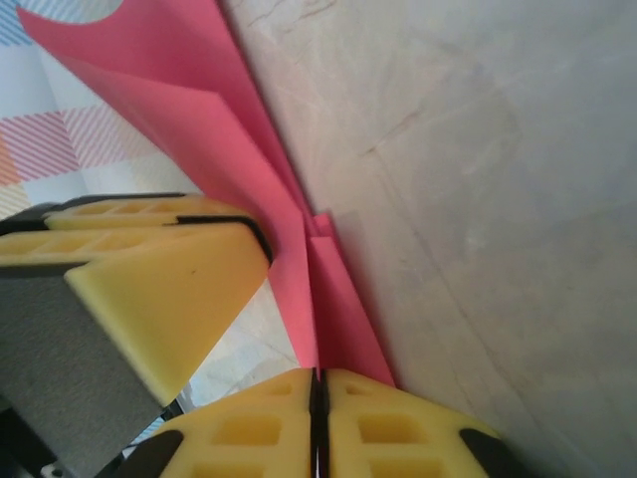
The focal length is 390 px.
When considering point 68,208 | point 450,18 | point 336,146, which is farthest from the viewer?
point 68,208

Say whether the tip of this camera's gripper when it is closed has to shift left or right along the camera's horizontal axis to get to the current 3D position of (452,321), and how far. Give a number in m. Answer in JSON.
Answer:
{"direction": "right", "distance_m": 0.021}

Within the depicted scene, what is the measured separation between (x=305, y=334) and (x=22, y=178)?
2.022 ft

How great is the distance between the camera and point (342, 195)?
7.5cm

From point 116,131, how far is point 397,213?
23.1 centimetres

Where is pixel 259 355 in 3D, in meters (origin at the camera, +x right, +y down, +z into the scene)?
(-0.021, 0.044, 0.151)

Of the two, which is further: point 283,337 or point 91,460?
point 283,337

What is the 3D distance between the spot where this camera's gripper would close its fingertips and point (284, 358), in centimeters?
3.9

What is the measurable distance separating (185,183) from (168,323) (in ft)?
0.292

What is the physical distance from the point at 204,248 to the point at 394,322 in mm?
43

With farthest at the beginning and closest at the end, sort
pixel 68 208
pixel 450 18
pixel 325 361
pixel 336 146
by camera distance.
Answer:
pixel 68 208 > pixel 325 361 > pixel 336 146 > pixel 450 18

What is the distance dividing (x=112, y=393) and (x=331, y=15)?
8.4cm

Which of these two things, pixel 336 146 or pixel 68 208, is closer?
pixel 336 146

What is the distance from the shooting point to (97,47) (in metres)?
0.122

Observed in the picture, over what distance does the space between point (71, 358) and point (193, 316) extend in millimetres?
25

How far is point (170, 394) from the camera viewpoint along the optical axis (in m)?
0.082

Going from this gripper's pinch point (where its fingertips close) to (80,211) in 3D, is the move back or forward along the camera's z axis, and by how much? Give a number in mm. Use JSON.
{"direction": "forward", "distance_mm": 22}

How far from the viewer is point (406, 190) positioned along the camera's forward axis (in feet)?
0.201

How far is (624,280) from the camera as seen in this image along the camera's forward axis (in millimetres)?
41

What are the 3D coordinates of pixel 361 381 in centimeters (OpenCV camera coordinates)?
(1.0, 2.9, 8.1)

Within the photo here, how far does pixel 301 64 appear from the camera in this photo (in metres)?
0.072

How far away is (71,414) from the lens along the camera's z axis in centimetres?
8.5

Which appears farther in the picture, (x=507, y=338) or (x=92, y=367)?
(x=92, y=367)

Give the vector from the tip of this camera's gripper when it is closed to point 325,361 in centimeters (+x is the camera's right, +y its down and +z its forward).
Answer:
(0.1, -0.6, 0.2)

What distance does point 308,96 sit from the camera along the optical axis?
0.073m

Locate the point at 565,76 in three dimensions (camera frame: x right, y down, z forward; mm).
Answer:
(25, -16, 39)

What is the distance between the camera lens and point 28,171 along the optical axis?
0.549 meters
